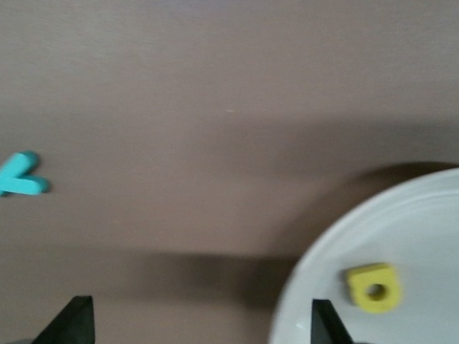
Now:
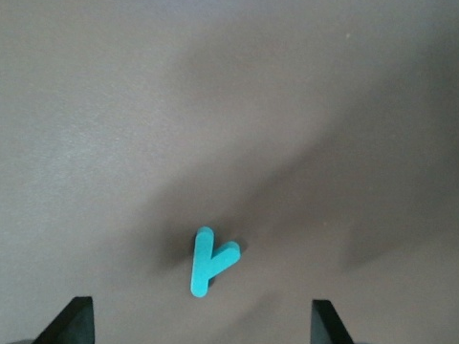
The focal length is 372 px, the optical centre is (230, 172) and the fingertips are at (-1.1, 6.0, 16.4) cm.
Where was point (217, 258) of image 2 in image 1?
[19, 181]
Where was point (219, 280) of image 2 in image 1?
[14, 198]
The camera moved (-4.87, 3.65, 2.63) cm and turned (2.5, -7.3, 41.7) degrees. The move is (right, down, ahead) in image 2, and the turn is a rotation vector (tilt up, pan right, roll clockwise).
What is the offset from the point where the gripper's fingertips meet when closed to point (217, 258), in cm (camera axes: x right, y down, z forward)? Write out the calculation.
In image 1: (19, 181)
Lens distortion: small
With the camera's turn undone = (19, 181) rotated by (-2.5, 7.3, -41.7) degrees = (133, 311)
Shift in x = 133 - 217 = -84 px
Pixels from centre = 133 - 230 = -97 px
Depth = (focal length * move right - pixels from centre * move ahead) / shift = (372 * (-4.87) - (-97) * 2.63) / (-84) = (-1811.64 - (-255.11)) / (-84) = -1556.53 / (-84) = 18.5 cm
Right of the camera = (x - centre x) * depth / focal length = (217 - 230) * 18.5 / 372 = -0.6 cm
Down from the camera = (y - centre y) * depth / focal length = (258 - 172) * 18.5 / 372 = 4.3 cm
From the fingertips = (right, down, depth) - fingertips = (-0.6, 4.3, 18.5) - (-1.1, 6.0, 16.4) = (0.5, -1.7, 2.1) cm
If I closed now, would that point be between the fingertips? no
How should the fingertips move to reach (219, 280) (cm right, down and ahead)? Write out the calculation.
In image 1: (14, 198)
Lens distortion: small
With the camera's turn undone = (14, 198) rotated by (-2.5, 7.3, -41.7) degrees = (140, 327)
Shift in x = 140 - 219 = -79 px
Pixels from centre = 140 - 230 = -90 px
Depth = (focal length * move right - pixels from centre * move ahead) / shift = (372 * (-4.87) - (-90) * 2.63) / (-79) = (-1811.64 - (-236.7)) / (-79) = -1574.94 / (-79) = 19.9 cm
Right of the camera = (x - centre x) * depth / focal length = (219 - 230) * 19.9 / 372 = -0.6 cm
Down from the camera = (y - centre y) * depth / focal length = (280 - 172) * 19.9 / 372 = 5.8 cm
From the fingertips = (right, down, depth) - fingertips = (-0.6, 5.8, 19.9) - (-1.1, 6.0, 16.4) = (0.5, -0.2, 3.5) cm
If I closed now, would that point be between the fingertips? no
